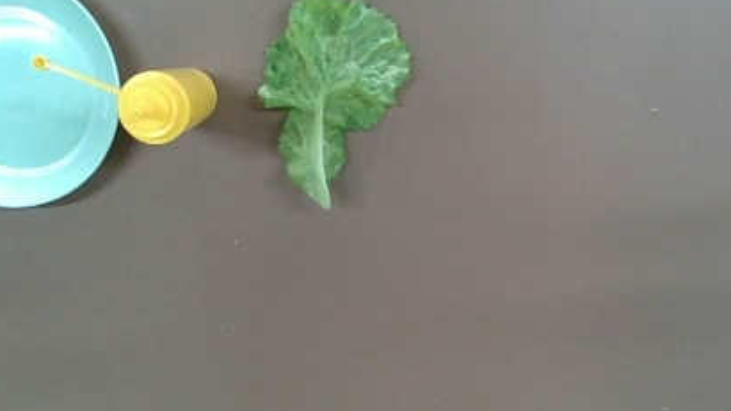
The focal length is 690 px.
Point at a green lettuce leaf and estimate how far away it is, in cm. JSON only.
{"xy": [337, 70], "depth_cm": 56.7}
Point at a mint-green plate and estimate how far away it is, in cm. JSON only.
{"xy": [8, 132], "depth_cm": 59.5}
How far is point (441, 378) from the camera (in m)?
0.64
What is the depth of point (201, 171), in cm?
60.6
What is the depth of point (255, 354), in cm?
64.2
